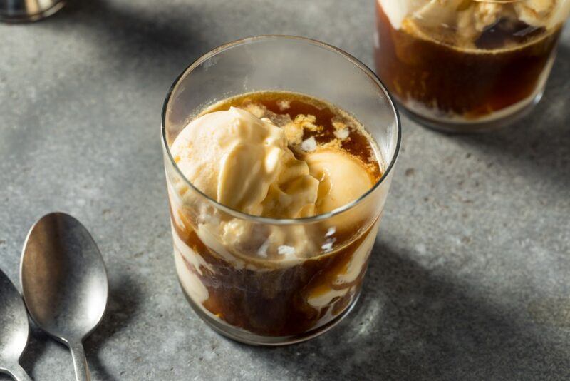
Query: Does the camera see the clear glass tumbler seen at [324, 237] from a shorter distance than the spot at [77, 89]?
Result: yes
Query: Tell me how far it is between the scoop of vanilla ice cream seen at [244, 165] and the glass rim seen at [313, 43]. Roughly is fine. Tell me briefly.
Result: Roughly 7 cm.
Query: Please report the distance between the lens and the scoop of vanilla ice cream seen at [244, 165]. Roughly is fine. Tell me briefly.
Result: Maybe 42 cm.
Query: Distance from camera to the spot at [416, 83] minus distance to the glass rim seen at [313, 43]: what is it? Roughly is fine. Tell me briefly.
Result: Around 7 cm, I think.
Query: In this image, is the thick glass base seen at [264, 339] over 20 cm away from the camera?
Result: yes
